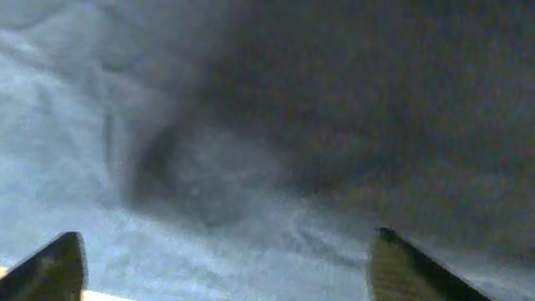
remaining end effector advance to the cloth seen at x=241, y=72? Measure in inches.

The approach-axis offset between the TCP and the cloth seen at x=241, y=72 is 2.0 in.

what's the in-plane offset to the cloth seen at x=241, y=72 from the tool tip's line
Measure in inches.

The end effector points straight at the cloth seen at x=241, y=72 after shifting 0.2 in to the right and 1.1 in up.

